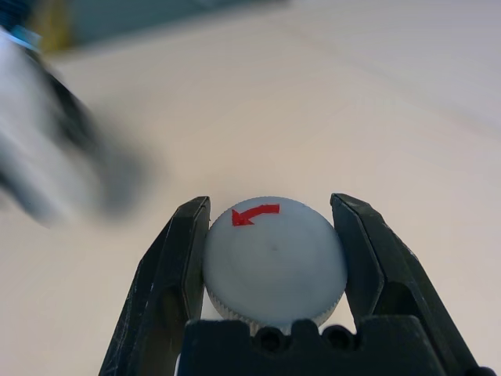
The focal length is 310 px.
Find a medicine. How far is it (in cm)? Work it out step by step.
Location: (275, 272)
Endpoints: (203, 265), (345, 265)
Size in the image = 345 − 203 = 142 px
Actual size ≈ 4.9 cm
Depth = focal length × actual size ÷ size in the image = 310 × 4.9 ÷ 142 = 10.7 cm
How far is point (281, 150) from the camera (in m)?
0.429
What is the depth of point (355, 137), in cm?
43.8
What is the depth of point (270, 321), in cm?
9.4
